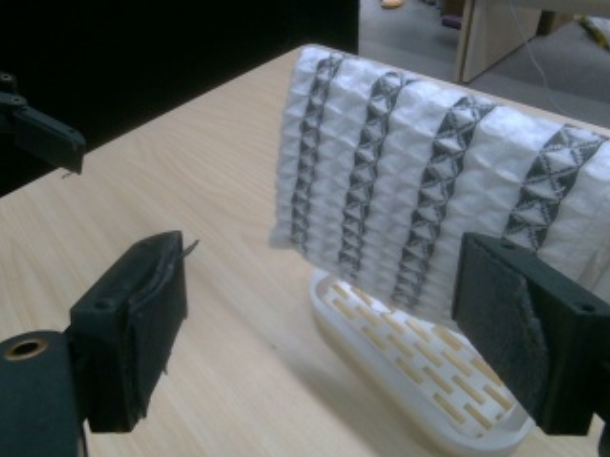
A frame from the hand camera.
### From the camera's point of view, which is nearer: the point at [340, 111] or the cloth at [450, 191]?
the cloth at [450, 191]

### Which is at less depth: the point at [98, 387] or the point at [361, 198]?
the point at [98, 387]

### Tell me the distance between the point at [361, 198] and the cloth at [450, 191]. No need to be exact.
0.04m

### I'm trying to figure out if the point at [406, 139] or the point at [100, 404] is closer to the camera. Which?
the point at [100, 404]

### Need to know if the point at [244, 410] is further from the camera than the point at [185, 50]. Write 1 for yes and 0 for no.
0

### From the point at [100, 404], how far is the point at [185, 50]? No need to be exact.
1.32m

